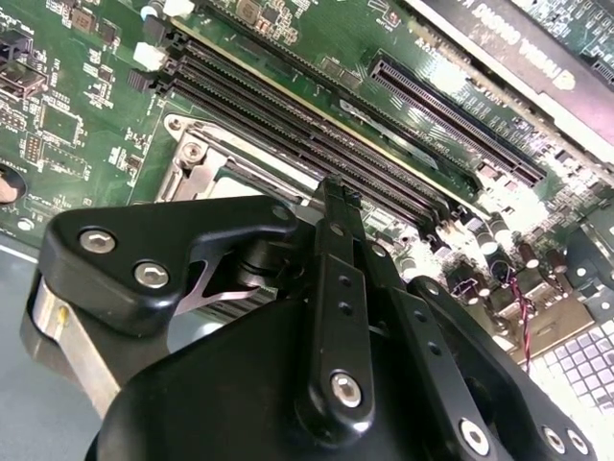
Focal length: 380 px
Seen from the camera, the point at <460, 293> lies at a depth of 20.8 centimeters.
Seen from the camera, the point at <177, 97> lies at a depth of 16.0 centimeters.
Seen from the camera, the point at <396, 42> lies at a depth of 14.2 centimeters.
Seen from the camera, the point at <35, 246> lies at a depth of 22.1 centimeters.
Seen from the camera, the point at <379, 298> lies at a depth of 10.0 centimeters.
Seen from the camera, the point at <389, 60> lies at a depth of 14.0 centimeters.
